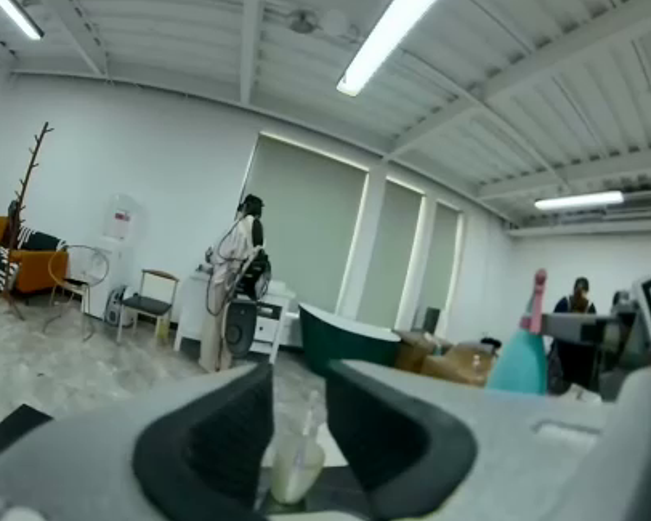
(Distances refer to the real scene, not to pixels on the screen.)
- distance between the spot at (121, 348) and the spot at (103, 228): 4.1 feet
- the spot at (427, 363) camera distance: 7.8 feet
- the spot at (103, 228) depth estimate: 6.0 feet
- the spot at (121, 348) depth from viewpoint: 5.0 feet
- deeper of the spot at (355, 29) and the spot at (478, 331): The spot at (478, 331)
